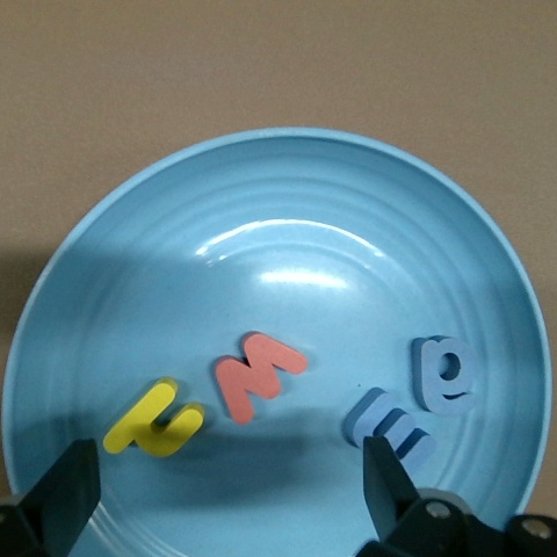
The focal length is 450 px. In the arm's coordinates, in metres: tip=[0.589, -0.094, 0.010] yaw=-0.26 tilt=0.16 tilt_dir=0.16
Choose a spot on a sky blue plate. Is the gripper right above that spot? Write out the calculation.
Sky blue plate: at (322, 240)
Spot straight below the gripper: (228, 432)
Gap right in the picture ≈ 0.037 m
Gap up in the picture ≈ 0.074 m
Picture right, in the arm's axes = (cos(yaw), sin(yaw)) = (cos(-0.26), sin(-0.26)) = (0.966, -0.257)
Picture up, in the arm's axes = (-sin(yaw), cos(yaw)) = (0.257, 0.966)
Move = gap right × picture right + gap up × picture up = 0.037 × (0.966, -0.257) + 0.074 × (0.257, 0.966) = (0.055, 0.062) m
Target = tip + move = (0.589, -0.094) + (0.055, 0.062) = (0.644, -0.032) m
Length of the move = √(0.055² + 0.062²) = 0.083 m
Lined up (within 0.02 m)? 0.083 ≥ 0.02, so no
